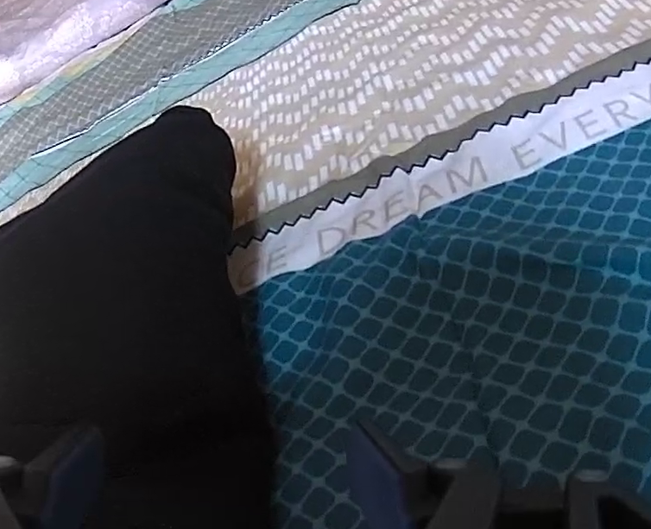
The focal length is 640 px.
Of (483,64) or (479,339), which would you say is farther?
(483,64)

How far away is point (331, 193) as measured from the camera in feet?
1.12

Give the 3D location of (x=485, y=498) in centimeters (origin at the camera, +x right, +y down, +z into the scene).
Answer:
(2.3, 3.2, 8.5)

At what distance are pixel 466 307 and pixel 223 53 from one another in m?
0.46

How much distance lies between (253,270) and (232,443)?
4.93 inches

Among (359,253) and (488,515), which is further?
(359,253)

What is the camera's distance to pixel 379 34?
0.47 meters

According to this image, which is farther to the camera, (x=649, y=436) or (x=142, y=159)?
(x=142, y=159)

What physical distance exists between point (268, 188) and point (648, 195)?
218mm

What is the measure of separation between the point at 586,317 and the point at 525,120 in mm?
134

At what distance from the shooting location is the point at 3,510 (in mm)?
72

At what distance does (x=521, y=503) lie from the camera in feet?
0.29

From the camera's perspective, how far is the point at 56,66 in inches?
42.92

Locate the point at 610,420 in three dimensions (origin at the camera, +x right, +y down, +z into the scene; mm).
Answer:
(86, 45, 174)

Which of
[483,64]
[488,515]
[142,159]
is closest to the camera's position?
[488,515]

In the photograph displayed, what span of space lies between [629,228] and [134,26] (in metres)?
1.04

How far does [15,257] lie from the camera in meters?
0.26

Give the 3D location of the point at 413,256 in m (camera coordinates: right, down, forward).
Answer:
(0.038, -0.003, 0.272)

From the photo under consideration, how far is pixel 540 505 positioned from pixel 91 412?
0.17m

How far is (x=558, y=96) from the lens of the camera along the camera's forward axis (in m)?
0.31

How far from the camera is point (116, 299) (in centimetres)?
23.2

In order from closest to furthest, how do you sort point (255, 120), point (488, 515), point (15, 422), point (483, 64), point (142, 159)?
point (488, 515)
point (15, 422)
point (142, 159)
point (483, 64)
point (255, 120)

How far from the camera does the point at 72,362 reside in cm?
22.1
